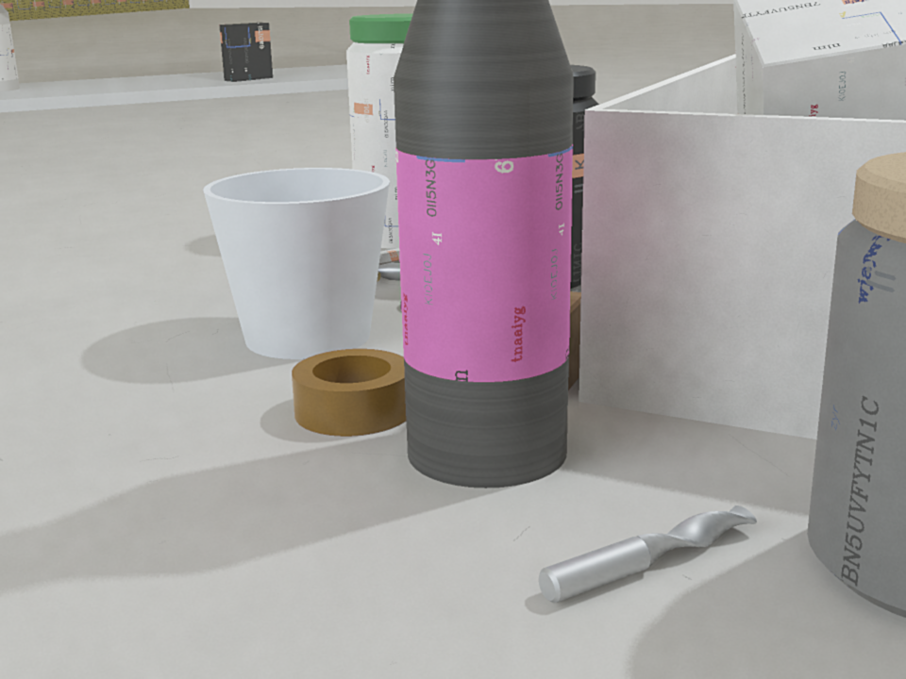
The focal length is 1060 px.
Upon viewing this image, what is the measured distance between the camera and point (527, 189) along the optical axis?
33.9 centimetres

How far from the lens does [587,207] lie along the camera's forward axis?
415 mm

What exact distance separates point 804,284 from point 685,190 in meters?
0.055

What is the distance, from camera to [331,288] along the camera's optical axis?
486 millimetres

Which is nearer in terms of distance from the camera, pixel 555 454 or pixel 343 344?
pixel 555 454

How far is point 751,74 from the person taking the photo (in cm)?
40.7

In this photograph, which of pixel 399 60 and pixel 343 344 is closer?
pixel 399 60

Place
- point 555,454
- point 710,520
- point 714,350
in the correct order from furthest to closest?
point 714,350
point 555,454
point 710,520

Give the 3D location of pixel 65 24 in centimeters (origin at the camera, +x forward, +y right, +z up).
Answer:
(398.5, -145.4, 118.2)

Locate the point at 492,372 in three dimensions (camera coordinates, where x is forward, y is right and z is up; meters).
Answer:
(0.357, 0.013, -0.011)

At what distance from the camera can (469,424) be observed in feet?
1.194

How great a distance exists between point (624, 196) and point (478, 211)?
91mm

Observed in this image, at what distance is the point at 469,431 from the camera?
365 mm

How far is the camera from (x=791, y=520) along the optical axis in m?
0.346

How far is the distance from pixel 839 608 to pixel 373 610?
0.431 ft

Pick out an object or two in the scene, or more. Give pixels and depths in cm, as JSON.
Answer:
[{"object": "cup", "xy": [301, 256], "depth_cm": 47.4}]

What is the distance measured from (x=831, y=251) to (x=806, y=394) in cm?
5.6

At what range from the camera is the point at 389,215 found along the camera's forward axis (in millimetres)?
662
